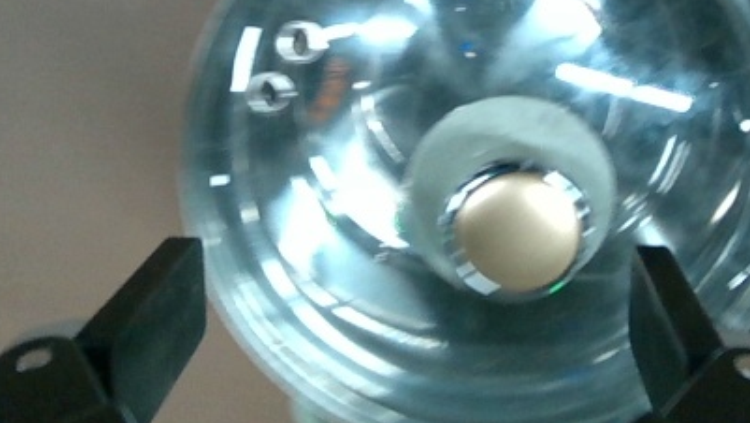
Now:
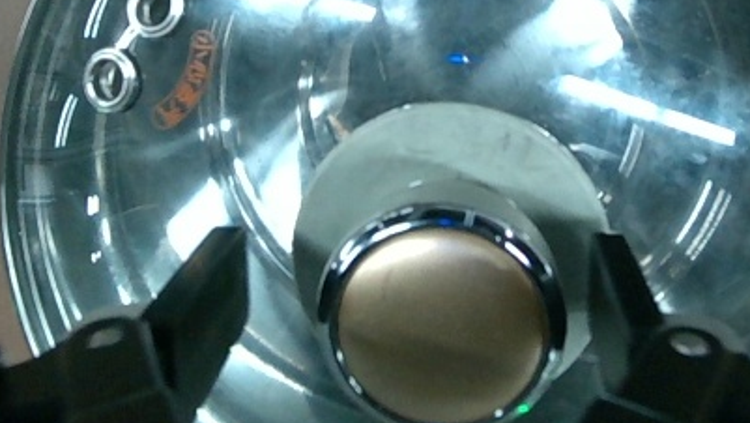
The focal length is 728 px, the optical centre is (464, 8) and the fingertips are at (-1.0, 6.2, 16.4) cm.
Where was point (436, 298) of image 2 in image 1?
[514, 217]
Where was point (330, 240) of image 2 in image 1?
[438, 190]
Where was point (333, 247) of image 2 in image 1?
[445, 192]
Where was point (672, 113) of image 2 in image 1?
[643, 89]
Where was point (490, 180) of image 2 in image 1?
[535, 143]
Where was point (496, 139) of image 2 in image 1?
[538, 117]
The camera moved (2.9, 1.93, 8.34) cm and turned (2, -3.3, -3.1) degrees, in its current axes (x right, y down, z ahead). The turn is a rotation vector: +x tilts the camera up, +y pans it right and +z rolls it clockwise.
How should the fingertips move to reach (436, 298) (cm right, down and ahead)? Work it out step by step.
In image 1: (514, 217)
Lens distortion: small
Without the rotation = (514, 217) rotated by (-2, 3.3, 3.1) degrees = (545, 250)
Disparity in x = 545 - 436 = 109 px
Pixels from centre = 545 - 464 = 81 px
Depth = (focal length · move right - pixels from centre · move ahead) / disparity = (728 · 2.9 - 81 · 8.34) / 109 = (2111.2 - 675.54) / 109 = 1435.66 / 109 = 13.2 cm
Right of the camera = (x - centre x) · depth / focal length = (436 - 464) · 13.2 / 728 = -0.5 cm
Down from the camera = (y - centre y) · depth / focal length = (298 - 8) · 13.2 / 728 = 5.3 cm
Offset = (right, down, depth) - fingertips = (-0.5, 5.3, 13.2) - (-1.0, 6.2, 16.4) = (0.5, -0.9, -3.2) cm
Between the fingers? maybe
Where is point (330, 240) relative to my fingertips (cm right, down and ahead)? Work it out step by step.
In image 1: (438, 190)
Lens distortion: small
Without the rotation = (438, 190) rotated by (-2, 3.3, 3.1) degrees = (469, 217)
Disparity in x = 469 - 330 = 139 px
Pixels from centre = 469 - 464 = 5 px
Depth = (focal length · move right - pixels from centre · move ahead) / disparity = (728 · 2.9 - 5 · 8.34) / 139 = (2111.2 - 41.7) / 139 = 2069.5 / 139 = 14.9 cm
Right of the camera = (x - centre x) · depth / focal length = (330 - 464) · 14.9 / 728 = -2.7 cm
Down from the camera = (y - centre y) · depth / focal length = (240 - 8) · 14.9 / 728 = 4.7 cm
Offset = (right, down, depth) - fingertips = (-2.7, 4.7, 14.9) - (-1.0, 6.2, 16.4) = (-1.7, -1.5, -1.5) cm
Between the fingers? maybe
